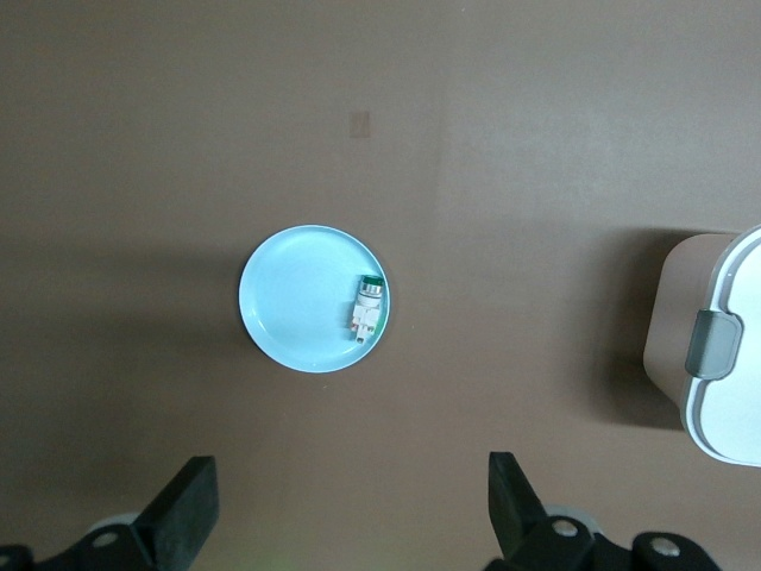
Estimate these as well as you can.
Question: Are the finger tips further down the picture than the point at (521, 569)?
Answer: No.

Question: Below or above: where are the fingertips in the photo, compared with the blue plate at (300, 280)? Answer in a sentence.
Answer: The fingertips appear below the blue plate at (300, 280) in the photo.

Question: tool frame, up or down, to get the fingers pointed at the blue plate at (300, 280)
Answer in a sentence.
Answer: In gripper coordinates, pointing straight at the blue plate at (300, 280) requires the gripper to move up.

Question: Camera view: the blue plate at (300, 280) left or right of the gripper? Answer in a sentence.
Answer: In this image, the blue plate at (300, 280) sits on the gripper's left.

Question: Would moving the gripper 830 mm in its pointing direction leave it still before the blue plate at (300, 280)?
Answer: No

